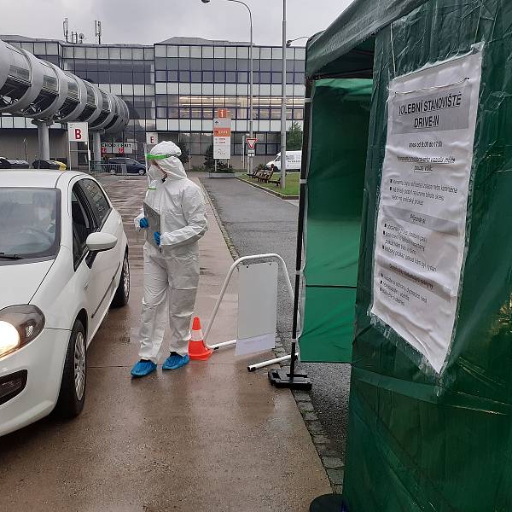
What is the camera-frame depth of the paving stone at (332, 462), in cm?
339.1
